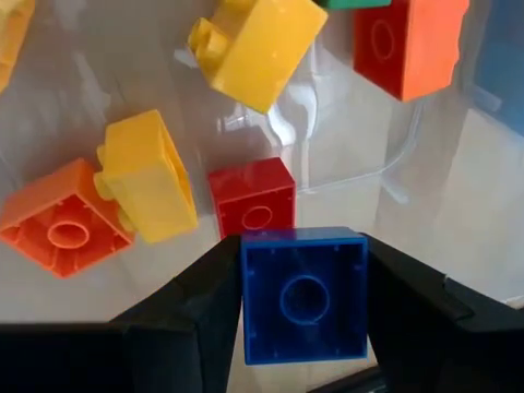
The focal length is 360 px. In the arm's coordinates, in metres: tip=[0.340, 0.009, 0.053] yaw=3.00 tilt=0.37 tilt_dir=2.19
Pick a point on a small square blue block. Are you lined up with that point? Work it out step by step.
Small square blue block: pixel (305, 295)
Where the gripper would land: (294, 257)
Offset right in the image ≈ -0.003 m
Offset up in the image ≈ 0.004 m
Image right, in the arm's axes = (cos(yaw), sin(yaw)) = (cos(3.00), sin(3.00)) = (-0.990, 0.141)
Image up, in the arm's axes = (-sin(yaw), cos(yaw)) = (-0.141, -0.990)
Move = offset right × image right + offset up × image up = -0.003 × (-0.990, 0.141) + 0.004 × (-0.141, -0.990) = (0.002, -0.004) m
Target = tip + move = (0.340, 0.009) + (0.002, -0.004) = (0.342, 0.005) m
Distance to move = √(0.002² + (-0.004)²) = 0.004 m
Lined up (within 0.02 m)? 0.004 < 0.02, so yes
